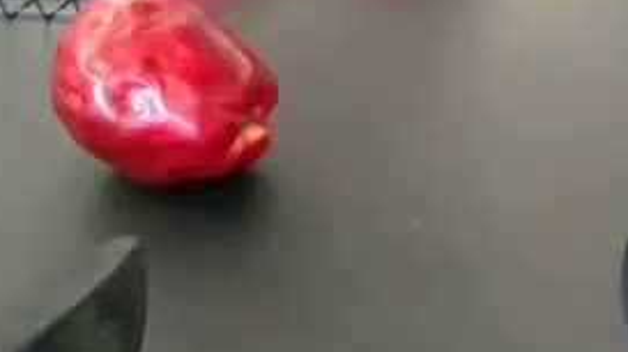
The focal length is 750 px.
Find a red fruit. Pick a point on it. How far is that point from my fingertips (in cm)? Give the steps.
Where the fingertips would meet: pixel (390, 268), depth ≈ 11.0 cm
Red fruit: pixel (162, 83), depth ≈ 26.6 cm
Ahead = object depth − fingertip depth = 26.6 − 11.0 = 15.6 cm
Right of the fingertips ≈ -6.7 cm
Down from the fingertips ≈ -3.8 cm
Straight-line distance = √(ahead² + right² + down²) = √(15.6² + (-6.7)² + (-3.8)²) = 17.4 cm
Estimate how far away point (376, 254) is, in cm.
26.5
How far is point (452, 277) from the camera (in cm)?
25.5
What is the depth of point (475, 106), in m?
0.336
